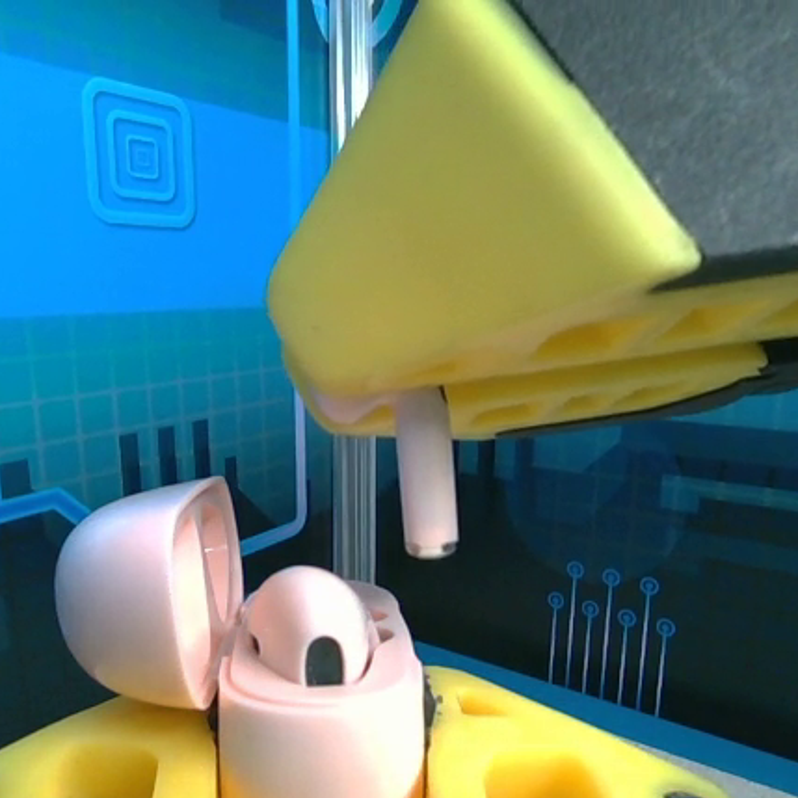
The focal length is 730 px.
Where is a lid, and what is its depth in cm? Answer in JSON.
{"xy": [151, 575], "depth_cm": 7.3}
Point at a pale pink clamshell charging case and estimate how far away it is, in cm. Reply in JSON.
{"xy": [324, 761], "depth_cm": 6.6}
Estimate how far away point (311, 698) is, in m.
0.069
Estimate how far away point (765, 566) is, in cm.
64.0
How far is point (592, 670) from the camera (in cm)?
76.0
